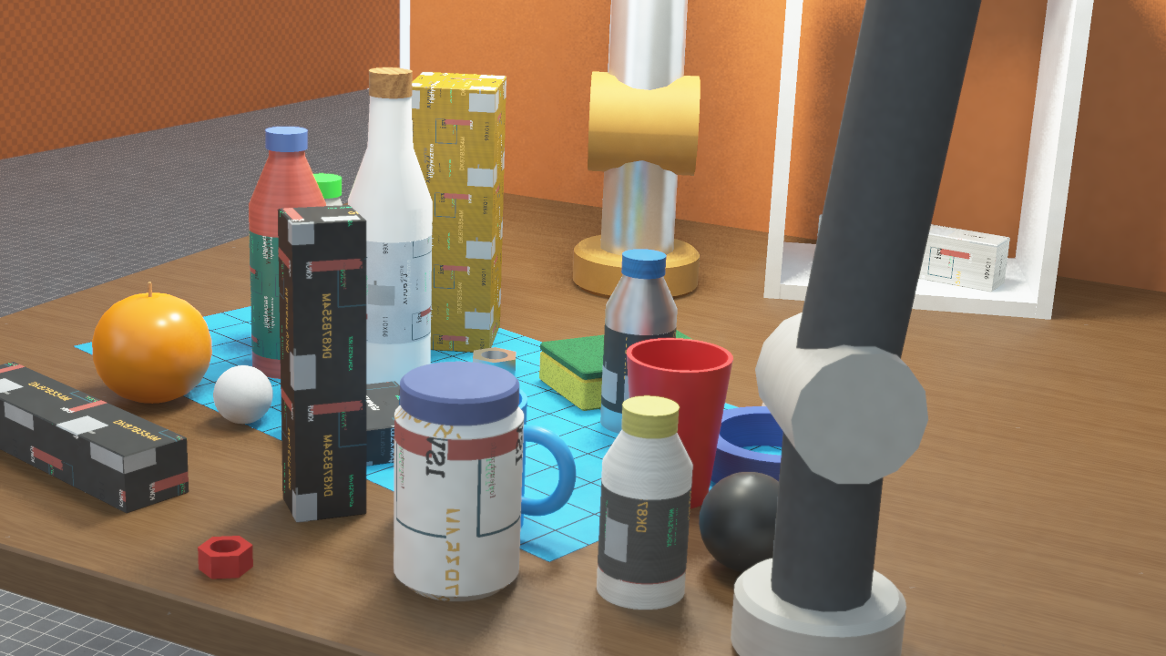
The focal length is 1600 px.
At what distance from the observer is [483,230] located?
123.2cm

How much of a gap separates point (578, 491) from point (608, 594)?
148mm

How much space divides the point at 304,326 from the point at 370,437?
13.7 cm

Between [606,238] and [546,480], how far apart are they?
45.4cm

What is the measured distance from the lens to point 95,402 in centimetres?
102.3

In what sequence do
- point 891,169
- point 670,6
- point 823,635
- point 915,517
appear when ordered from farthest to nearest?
1. point 670,6
2. point 915,517
3. point 823,635
4. point 891,169

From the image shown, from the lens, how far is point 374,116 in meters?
1.12

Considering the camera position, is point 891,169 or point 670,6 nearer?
point 891,169

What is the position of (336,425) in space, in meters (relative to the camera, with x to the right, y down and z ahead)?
(-0.145, 0.057, 0.940)

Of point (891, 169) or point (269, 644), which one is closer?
point (891, 169)

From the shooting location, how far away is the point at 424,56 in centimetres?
180.9

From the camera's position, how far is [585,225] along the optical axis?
1.68m

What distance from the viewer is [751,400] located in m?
1.18

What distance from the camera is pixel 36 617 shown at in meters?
2.16

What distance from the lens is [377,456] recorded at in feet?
3.40

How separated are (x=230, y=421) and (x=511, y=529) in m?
0.31

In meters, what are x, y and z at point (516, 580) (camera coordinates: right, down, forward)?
(-0.037, 0.140, 0.888)
